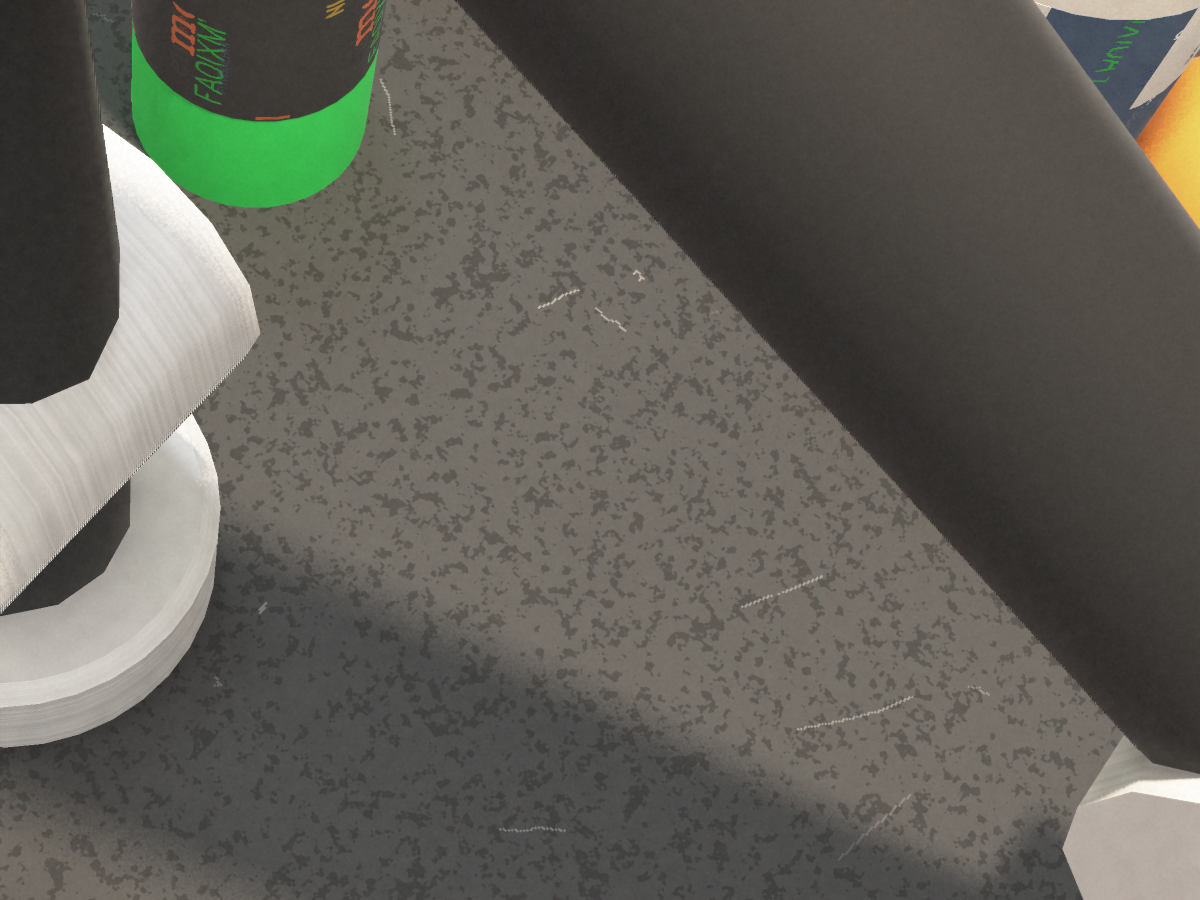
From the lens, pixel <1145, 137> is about 0.60 m away.
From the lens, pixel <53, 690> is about 0.51 m away.
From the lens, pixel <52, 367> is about 0.42 m away.
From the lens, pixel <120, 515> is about 0.51 m away.
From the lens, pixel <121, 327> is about 0.44 m away.
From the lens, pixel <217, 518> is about 0.53 m away.
